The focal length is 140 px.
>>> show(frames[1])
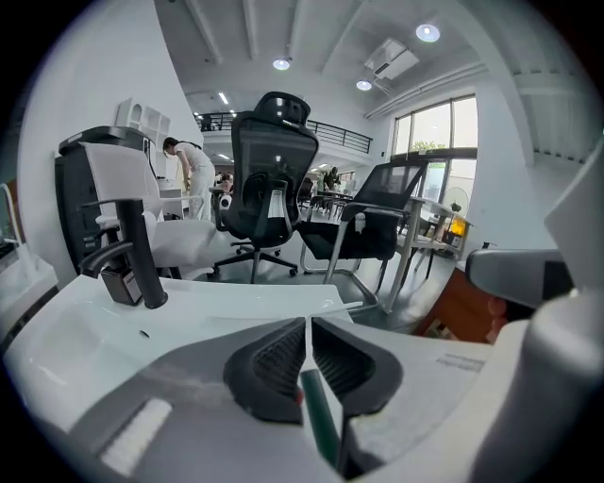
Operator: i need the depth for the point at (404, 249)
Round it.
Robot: 72 cm
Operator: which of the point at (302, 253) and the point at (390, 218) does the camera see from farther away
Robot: the point at (302, 253)
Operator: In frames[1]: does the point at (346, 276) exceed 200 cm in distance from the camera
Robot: no
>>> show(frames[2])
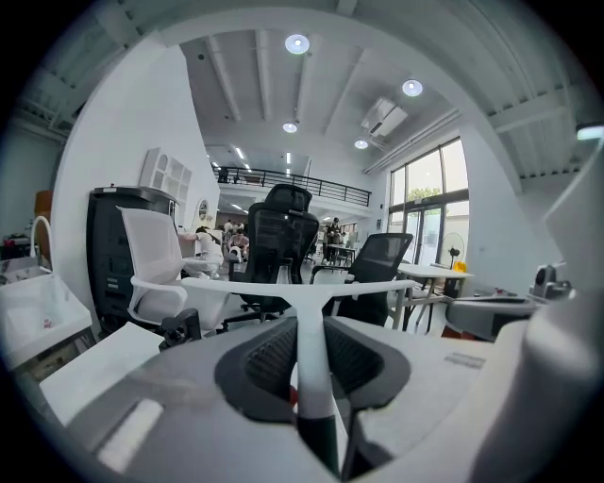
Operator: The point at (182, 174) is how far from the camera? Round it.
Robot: 193 cm
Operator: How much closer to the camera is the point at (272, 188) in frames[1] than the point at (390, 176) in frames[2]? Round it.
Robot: 403 cm
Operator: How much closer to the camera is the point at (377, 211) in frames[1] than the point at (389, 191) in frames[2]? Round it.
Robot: 427 cm
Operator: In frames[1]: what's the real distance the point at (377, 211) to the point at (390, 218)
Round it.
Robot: 21 cm
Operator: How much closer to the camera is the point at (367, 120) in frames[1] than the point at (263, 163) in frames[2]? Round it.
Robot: 176 cm
